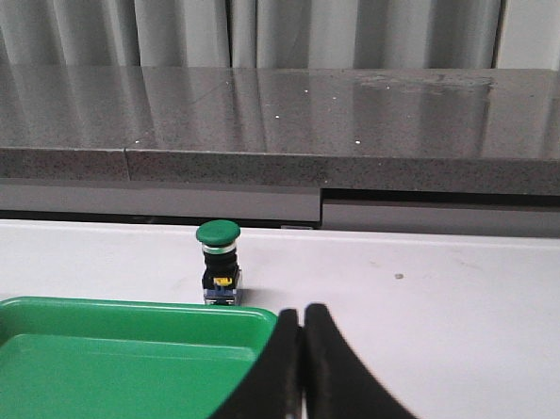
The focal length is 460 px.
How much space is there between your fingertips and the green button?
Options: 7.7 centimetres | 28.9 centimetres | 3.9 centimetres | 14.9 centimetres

28.9 centimetres

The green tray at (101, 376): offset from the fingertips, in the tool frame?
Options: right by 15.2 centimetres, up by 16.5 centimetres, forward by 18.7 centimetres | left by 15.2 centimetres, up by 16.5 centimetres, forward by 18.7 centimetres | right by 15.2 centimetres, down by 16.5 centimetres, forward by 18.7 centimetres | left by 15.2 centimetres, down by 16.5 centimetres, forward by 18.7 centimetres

left by 15.2 centimetres, down by 16.5 centimetres, forward by 18.7 centimetres

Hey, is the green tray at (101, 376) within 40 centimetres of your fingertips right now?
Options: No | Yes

Yes

